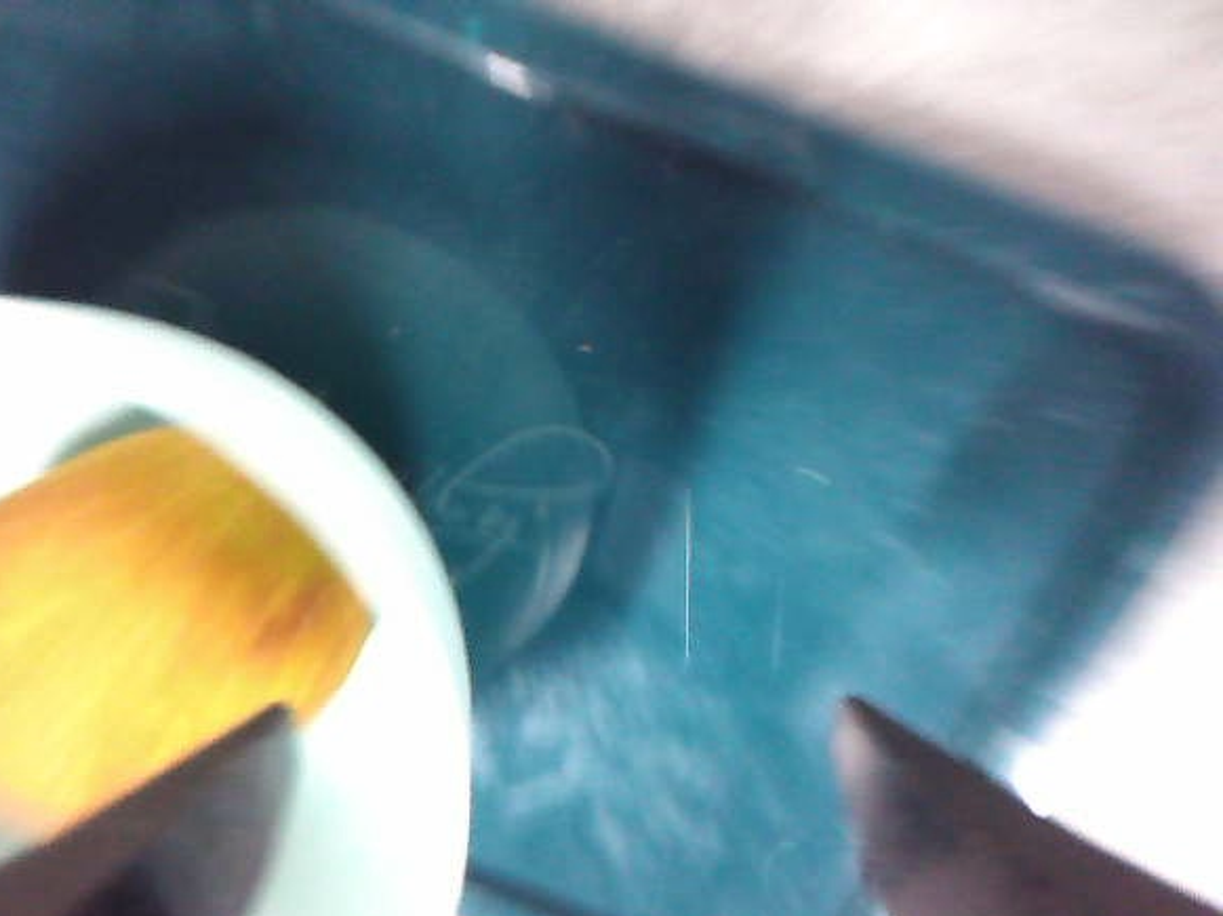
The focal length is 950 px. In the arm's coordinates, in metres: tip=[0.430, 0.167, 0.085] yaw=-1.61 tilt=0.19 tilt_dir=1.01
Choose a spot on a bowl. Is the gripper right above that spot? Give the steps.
Bowl: pixel (354, 874)
Spot straight below the gripper: (613, 602)
Error right in the image ≈ -0.038 m
Error up in the image ≈ -0.038 m
Image right, in the arm's axes = (cos(yaw), sin(yaw)) = (cos(-1.61), sin(-1.61)) = (-0.039, -0.999)
Image up, in the arm's axes = (-sin(yaw), cos(yaw)) = (0.999, -0.039)
Move = error right × image right + error up × image up = -0.038 × (-0.039, -0.999) + (-0.038) × (0.999, -0.039) = (-0.036, 0.039) m
Target = tip + move = (0.430, 0.167) + (-0.036, 0.039) = (0.394, 0.206) m
Distance to move = √((-0.036)² + 0.039²) = 0.053 m
Lined up (within 0.02 m)? 0.053 ≥ 0.02, so no
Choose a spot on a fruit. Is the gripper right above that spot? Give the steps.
Fruit: pixel (135, 601)
Spot straight below the gripper: (613, 602)
Error right in the image ≈ -0.060 m
Error up in the image ≈ 0.014 m
Image right, in the arm's axes = (cos(yaw), sin(yaw)) = (cos(-1.61), sin(-1.61)) = (-0.039, -0.999)
Image up, in the arm's axes = (-sin(yaw), cos(yaw)) = (0.999, -0.039)
Move = error right × image right + error up × image up = -0.060 × (-0.039, -0.999) + 0.014 × (0.999, -0.039) = (0.016, 0.059) m
Target = tip + move = (0.430, 0.167) + (0.016, 0.059) = (0.446, 0.226) m
Distance to move = √(0.016² + 0.059²) = 0.061 m
Lined up (within 0.02 m)? 0.061 ≥ 0.02, so no
